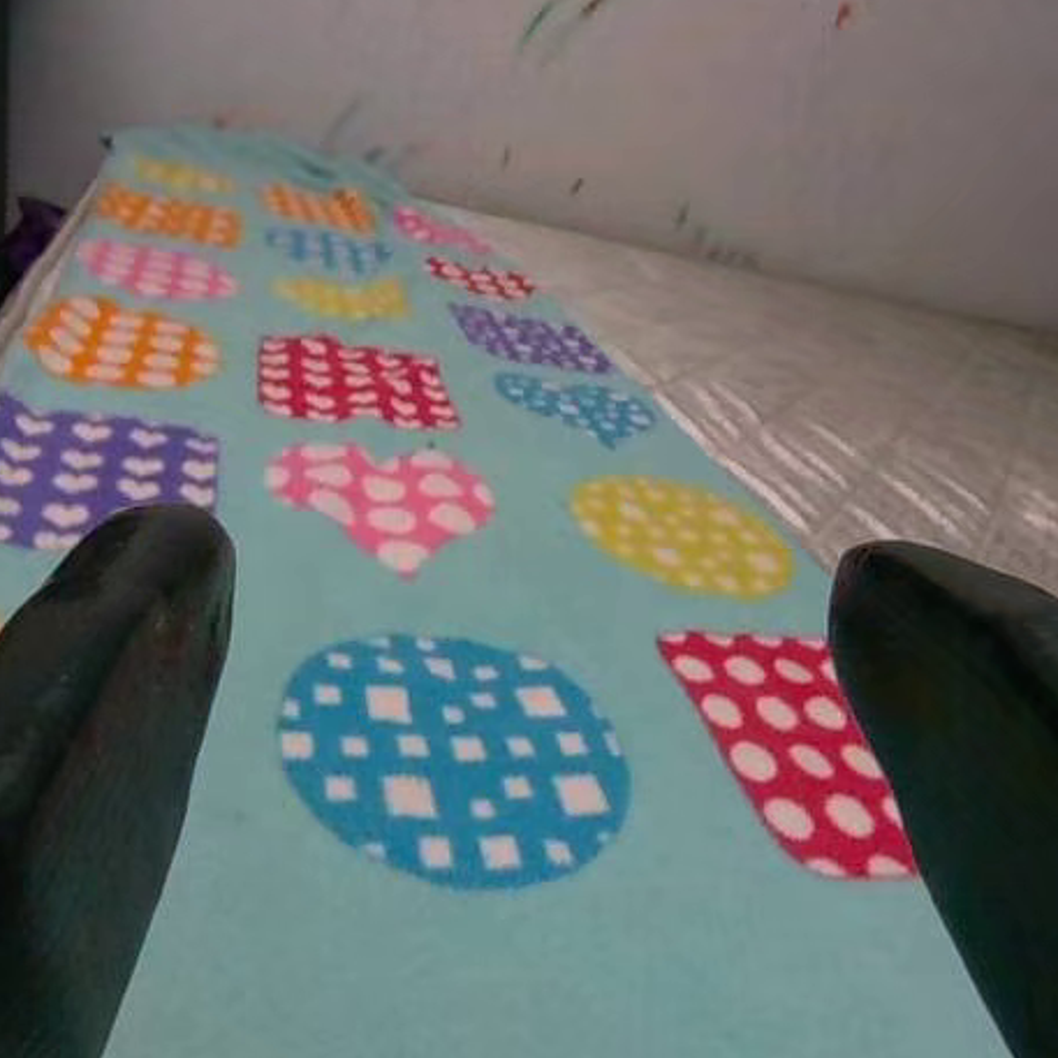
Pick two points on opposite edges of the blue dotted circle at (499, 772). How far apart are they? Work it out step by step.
Real span: about 12.6 cm
Edge pixels: (281, 718), (627, 805)
Apparent span = sqrt((627 - 281)^2 + (805 - 718)^2) = 357 px
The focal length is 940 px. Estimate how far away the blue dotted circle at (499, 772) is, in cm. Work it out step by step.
Distance from the camera = focal length * real span / apparent span = 940 * 12.6 / 357 = 33.2 cm
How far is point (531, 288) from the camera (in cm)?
99.4
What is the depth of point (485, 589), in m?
0.44
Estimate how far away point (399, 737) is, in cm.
33.8
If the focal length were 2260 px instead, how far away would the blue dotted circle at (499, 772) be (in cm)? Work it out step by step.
Distance from the camera = focal length * real span / apparent span = 2260 * 12.6 / 357 = 79.8 cm
